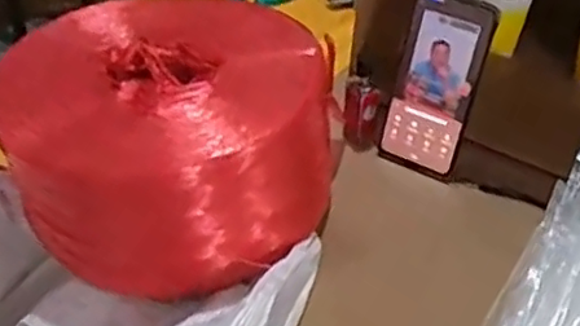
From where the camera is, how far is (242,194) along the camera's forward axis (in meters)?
0.571

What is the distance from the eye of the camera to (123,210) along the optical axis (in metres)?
0.600

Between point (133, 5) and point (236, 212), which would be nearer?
point (236, 212)

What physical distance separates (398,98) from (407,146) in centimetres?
4.6

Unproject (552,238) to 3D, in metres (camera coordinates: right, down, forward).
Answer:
(0.192, 0.056, 0.549)

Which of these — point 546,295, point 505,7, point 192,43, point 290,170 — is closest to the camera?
point 546,295

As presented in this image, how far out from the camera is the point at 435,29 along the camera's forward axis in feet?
2.195

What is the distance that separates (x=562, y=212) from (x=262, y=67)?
26.3 cm

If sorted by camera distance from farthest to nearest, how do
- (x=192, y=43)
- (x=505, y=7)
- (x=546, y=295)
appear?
(x=505, y=7) → (x=192, y=43) → (x=546, y=295)

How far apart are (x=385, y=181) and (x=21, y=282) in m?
0.345

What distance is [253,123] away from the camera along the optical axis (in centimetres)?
56.1

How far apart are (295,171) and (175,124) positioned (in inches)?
3.91

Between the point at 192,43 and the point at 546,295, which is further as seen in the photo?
the point at 192,43

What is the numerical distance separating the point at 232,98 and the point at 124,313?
0.594 ft

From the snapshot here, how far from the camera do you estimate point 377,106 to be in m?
0.726

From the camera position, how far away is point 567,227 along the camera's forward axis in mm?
555

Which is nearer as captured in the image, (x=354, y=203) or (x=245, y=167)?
(x=245, y=167)

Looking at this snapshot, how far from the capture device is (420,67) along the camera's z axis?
2.245 feet

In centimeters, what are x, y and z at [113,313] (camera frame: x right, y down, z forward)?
(-13.3, 11.3, 58.4)

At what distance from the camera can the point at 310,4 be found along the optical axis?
981mm

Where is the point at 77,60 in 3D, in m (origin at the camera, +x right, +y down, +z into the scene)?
(-0.177, -0.086, 0.650)

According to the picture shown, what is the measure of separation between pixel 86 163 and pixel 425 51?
1.002ft

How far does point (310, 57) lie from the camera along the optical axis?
633 mm
